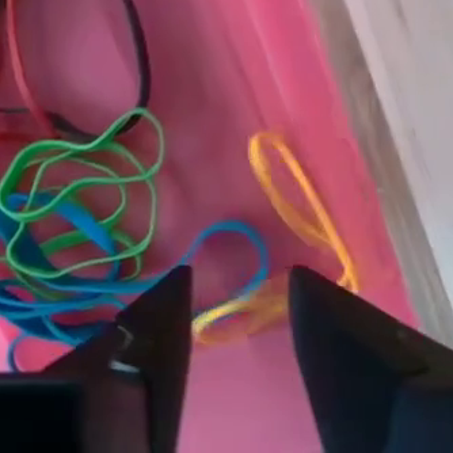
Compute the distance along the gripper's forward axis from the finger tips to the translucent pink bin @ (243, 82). 8.8 centimeters.
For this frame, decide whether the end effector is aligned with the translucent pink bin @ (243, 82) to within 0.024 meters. No.
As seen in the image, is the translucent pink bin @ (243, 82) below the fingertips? No.
